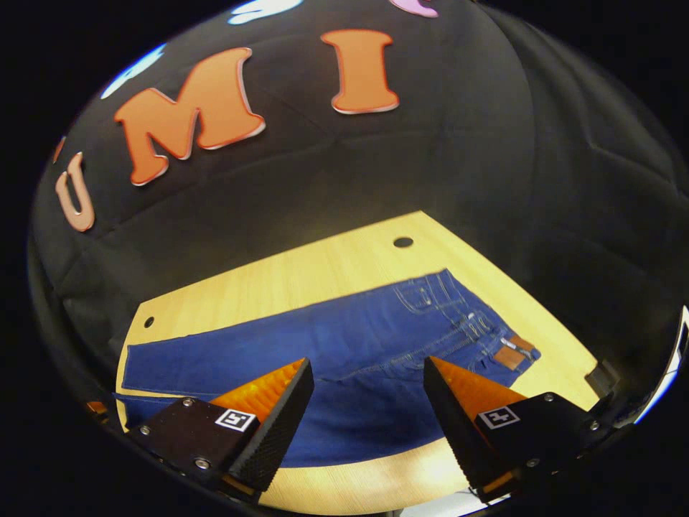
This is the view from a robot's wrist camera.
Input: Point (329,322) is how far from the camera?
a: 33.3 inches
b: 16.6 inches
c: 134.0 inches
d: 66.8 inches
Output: b
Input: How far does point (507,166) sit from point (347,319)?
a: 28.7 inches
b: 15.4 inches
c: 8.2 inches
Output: a
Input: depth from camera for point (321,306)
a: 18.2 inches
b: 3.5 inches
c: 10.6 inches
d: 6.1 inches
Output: a
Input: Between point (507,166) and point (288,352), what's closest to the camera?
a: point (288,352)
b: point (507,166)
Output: a
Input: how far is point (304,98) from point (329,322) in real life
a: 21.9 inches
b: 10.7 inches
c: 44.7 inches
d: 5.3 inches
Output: a
